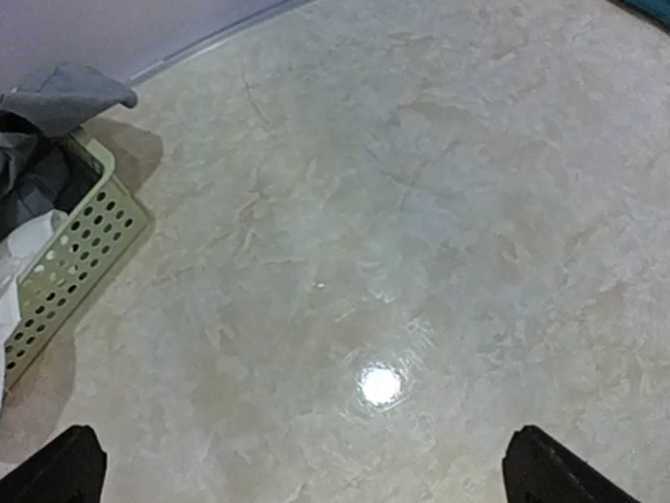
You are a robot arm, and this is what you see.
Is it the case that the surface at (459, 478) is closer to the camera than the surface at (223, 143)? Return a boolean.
true
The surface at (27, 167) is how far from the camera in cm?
Somewhere near 39.1 centimeters.
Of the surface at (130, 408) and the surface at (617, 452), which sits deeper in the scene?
That would be the surface at (130, 408).
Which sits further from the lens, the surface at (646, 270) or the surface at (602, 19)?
The surface at (602, 19) is further away.
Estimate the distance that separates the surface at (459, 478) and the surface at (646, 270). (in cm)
Approximately 20.8 centimeters.
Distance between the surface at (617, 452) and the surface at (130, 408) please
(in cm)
I get 35.6 centimeters.
